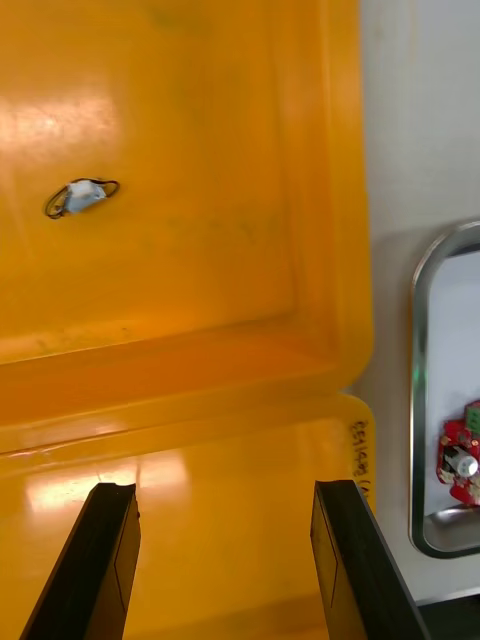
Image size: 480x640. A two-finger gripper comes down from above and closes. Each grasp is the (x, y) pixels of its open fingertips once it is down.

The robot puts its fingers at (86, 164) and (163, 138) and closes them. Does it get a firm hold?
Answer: No

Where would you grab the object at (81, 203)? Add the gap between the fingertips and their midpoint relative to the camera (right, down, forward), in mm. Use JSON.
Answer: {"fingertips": [[70, 161], [99, 225]], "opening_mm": 36, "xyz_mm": [-79, -64, 213]}

